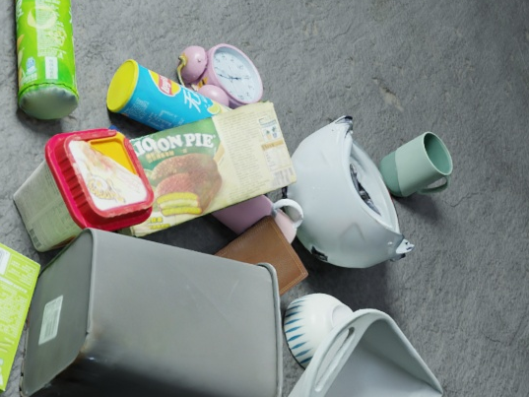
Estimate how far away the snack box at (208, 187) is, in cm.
113.1
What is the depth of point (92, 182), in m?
0.948
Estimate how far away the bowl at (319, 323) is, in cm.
127.8
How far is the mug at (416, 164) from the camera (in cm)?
159.4
